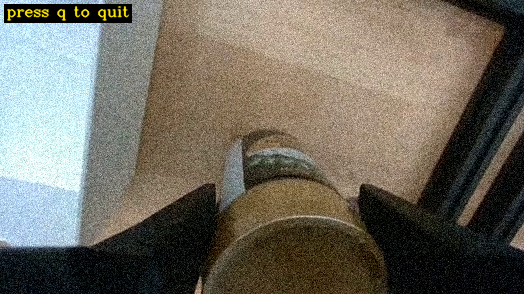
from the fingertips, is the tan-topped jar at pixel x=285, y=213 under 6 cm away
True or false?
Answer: True
